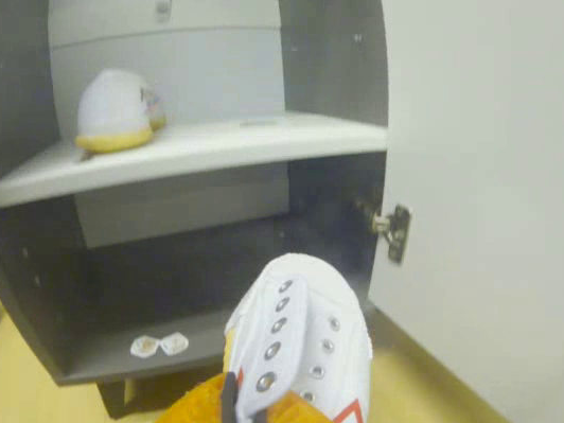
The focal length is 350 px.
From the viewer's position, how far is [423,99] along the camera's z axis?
0.255m

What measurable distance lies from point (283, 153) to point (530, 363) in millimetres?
262

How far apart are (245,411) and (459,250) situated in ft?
0.708

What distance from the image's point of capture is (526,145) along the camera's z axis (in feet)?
0.582

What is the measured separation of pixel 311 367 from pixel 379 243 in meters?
0.239

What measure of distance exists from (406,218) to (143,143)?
0.779ft

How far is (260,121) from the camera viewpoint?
38.4cm

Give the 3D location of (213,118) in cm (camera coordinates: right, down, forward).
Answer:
(-9.8, -16.1, 49.3)

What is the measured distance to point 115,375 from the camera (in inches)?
9.85

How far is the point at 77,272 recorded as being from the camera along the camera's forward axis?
37.4 cm

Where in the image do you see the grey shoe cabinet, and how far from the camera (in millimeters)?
[5,103], 220 millimeters

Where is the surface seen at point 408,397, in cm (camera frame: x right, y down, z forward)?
(16.6, 25.8, 35.4)

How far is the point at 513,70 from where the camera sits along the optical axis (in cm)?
16.8

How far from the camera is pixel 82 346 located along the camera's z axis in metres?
0.277

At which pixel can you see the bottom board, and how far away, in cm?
(113, 362), 26.2 cm

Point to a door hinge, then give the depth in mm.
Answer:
(392,229), 324 mm

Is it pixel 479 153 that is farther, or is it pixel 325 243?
pixel 325 243

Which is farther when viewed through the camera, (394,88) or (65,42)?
(65,42)

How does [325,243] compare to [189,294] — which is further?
[325,243]

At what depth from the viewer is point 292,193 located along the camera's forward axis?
0.579 metres

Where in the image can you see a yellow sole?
[117,142]
